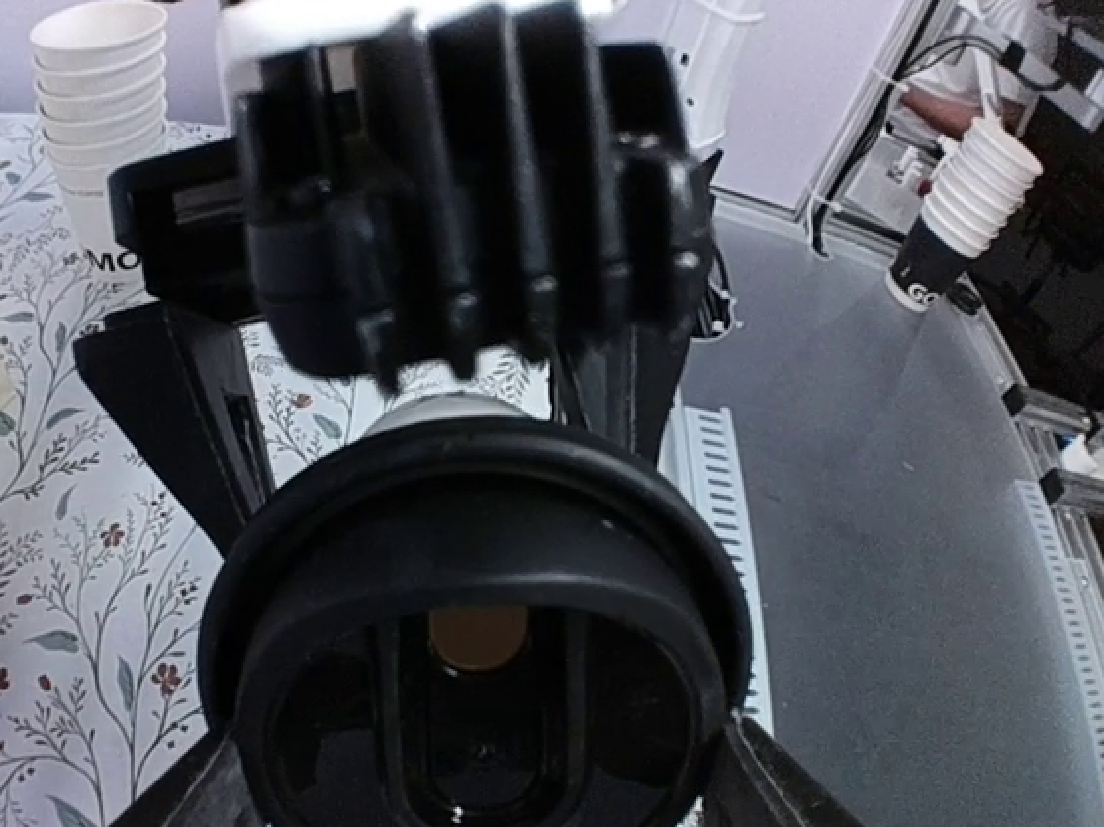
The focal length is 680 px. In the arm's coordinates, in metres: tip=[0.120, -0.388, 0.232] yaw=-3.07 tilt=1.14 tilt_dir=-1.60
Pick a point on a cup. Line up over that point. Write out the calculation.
Cup: pixel (97, 34)
Spot straight below the gripper: (483, 756)
Error right in the image ≈ -0.233 m
Error up in the image ≈ 0.372 m
Image right, in the arm's axes = (cos(yaw), sin(yaw)) = (cos(-3.07), sin(-3.07)) = (-0.997, -0.072)
Image up, in the arm's axes = (-sin(yaw), cos(yaw)) = (0.072, -0.997)
Move = error right × image right + error up × image up = -0.233 × (-0.997, -0.072) + 0.372 × (0.072, -0.997) = (0.259, -0.354) m
Target = tip + move = (0.120, -0.388) + (0.259, -0.354) = (0.379, -0.742) m
Length of the move = √(0.259² + (-0.354)²) = 0.439 m
Lined up to begin with (within 0.02 m)? 0.439 ≥ 0.02, so no
